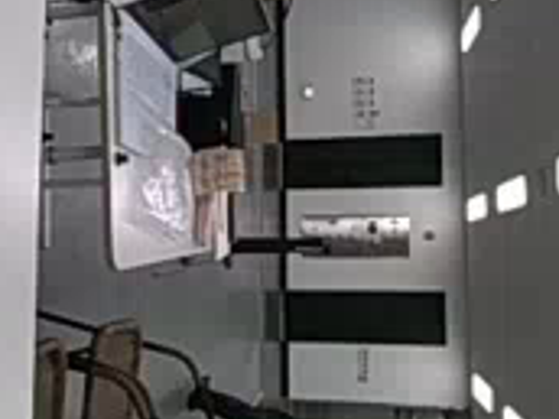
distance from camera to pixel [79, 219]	2.905 meters.
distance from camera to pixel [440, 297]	10.052 meters.
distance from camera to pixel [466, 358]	9.994 meters.
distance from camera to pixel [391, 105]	9.842 meters.
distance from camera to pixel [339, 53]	9.859 meters.
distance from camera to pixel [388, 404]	10.073 meters.
